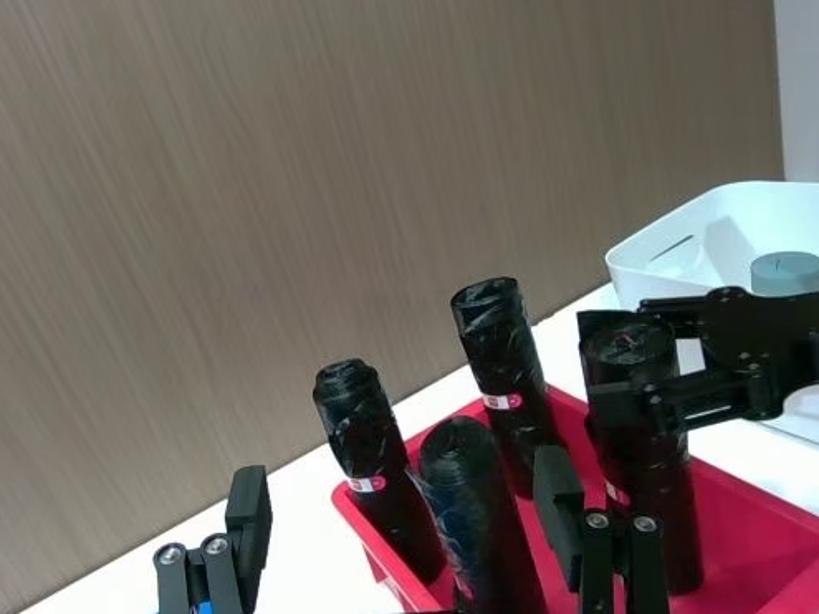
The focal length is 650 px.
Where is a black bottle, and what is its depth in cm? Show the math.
Pixel: (356, 412)
Edge pixels: (349, 484), (407, 463)
Size in the image = √((407 - 349)² + (484 - 463)²) = 62 px
Actual size ≈ 3.8 cm
Distance from the camera = focal length · actual size / size in the image = 650 · 3.8 / 62 = 39.8 cm
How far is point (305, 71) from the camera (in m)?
0.55
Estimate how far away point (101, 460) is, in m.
0.54
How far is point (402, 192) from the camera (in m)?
0.61
